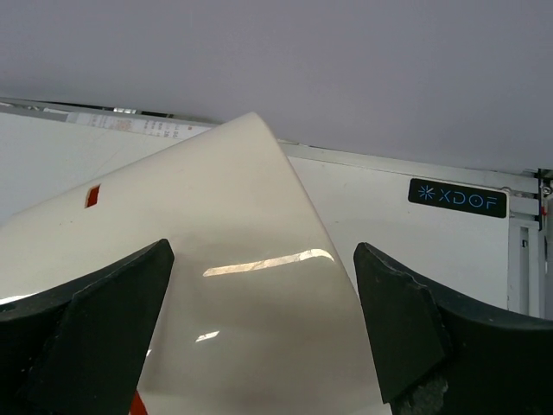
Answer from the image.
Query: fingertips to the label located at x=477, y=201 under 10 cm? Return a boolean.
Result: False
